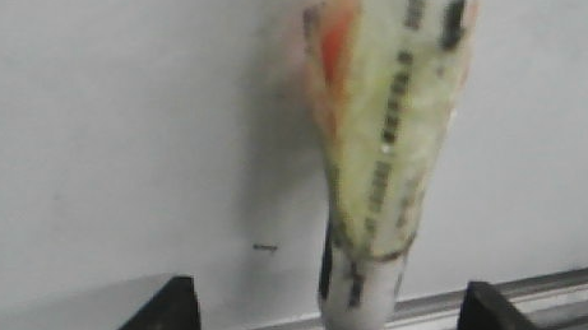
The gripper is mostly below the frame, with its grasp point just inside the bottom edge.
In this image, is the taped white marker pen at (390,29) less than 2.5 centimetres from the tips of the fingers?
no

